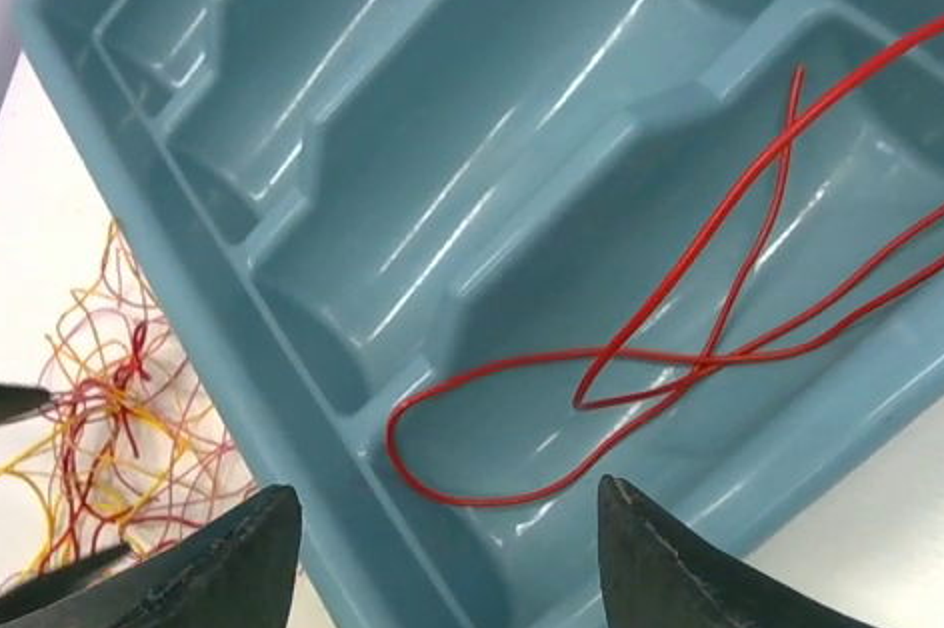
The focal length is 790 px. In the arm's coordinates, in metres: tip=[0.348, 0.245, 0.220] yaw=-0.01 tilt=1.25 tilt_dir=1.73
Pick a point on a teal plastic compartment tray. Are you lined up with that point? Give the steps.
Teal plastic compartment tray: pixel (401, 151)
Going straight down, the gripper lands at: (688, 584)
Error right in the image ≈ -0.102 m
Error up in the image ≈ 0.202 m
Image right, in the arm's axes = (cos(yaw), sin(yaw)) = (cos(-0.01), sin(-0.01)) = (1.000, -0.010)
Image up, in the arm's axes = (-sin(yaw), cos(yaw)) = (0.010, 1.000)
Move = error right × image right + error up × image up = -0.102 × (1.000, -0.010) + 0.202 × (0.010, 1.000) = (-0.100, 0.203) m
Goal = tip + move = (0.348, 0.245) + (-0.100, 0.203) = (0.248, 0.448) m
Distance to move = √((-0.100)² + 0.203²) = 0.226 m
Lined up (within 0.02 m)? 0.226 ≥ 0.02, so no
